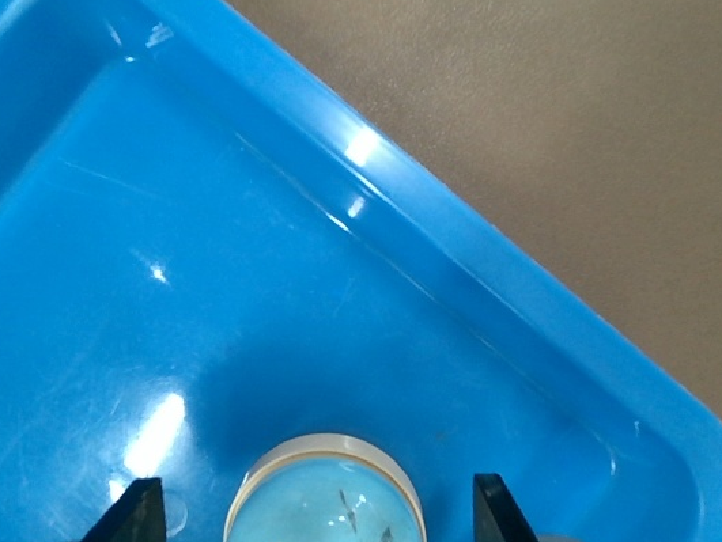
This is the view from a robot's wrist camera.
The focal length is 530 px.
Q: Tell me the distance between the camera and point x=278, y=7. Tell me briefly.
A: About 17.7 centimeters from the camera.
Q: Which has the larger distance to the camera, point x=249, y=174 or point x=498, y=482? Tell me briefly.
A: Point x=249, y=174, by depth.
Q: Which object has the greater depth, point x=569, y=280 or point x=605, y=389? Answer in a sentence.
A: Point x=569, y=280, it's more distant.
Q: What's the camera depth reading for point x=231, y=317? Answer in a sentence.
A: Its depth is about 17.5 centimeters.
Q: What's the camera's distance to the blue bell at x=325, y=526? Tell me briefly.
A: About 14.3 centimeters from the camera.
